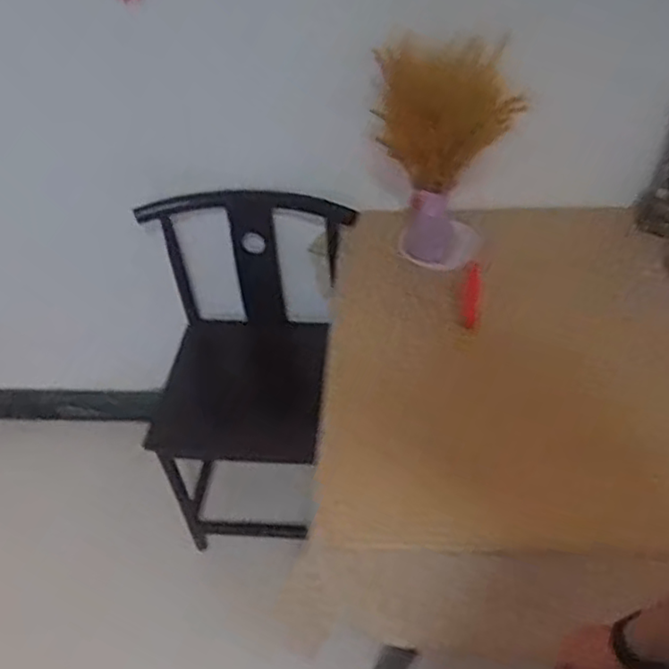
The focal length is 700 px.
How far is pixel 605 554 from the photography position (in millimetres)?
936

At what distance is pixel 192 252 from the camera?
1.622 metres

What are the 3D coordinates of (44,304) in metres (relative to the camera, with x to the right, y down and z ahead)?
(-0.762, -0.079, 1.849)

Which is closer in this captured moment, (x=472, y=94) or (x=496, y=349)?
(x=472, y=94)

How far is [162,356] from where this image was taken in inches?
74.69

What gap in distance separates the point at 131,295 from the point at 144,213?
30.9 cm

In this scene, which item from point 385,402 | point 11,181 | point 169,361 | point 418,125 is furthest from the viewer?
point 169,361

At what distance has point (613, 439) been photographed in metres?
1.431

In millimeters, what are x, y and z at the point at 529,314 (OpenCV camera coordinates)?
(373, -39, 1349)

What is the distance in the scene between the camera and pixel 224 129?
147.2 centimetres

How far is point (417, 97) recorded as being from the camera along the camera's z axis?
45.45 inches

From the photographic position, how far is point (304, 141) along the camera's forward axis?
145.2 cm

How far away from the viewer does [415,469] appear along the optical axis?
145.9cm

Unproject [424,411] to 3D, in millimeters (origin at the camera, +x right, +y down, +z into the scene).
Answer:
(179, 154, 1400)

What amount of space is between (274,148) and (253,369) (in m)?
0.614

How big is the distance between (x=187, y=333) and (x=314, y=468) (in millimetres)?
548

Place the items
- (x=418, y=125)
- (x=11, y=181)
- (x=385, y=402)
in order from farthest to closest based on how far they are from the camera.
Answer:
(x=11, y=181) → (x=385, y=402) → (x=418, y=125)

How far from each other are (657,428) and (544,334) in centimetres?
32.7

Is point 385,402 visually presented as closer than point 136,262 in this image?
Yes

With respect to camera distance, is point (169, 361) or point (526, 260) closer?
point (526, 260)

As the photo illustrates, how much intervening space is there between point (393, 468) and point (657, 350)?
0.569 m

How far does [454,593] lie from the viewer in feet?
3.499

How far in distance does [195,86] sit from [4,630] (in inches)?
50.55
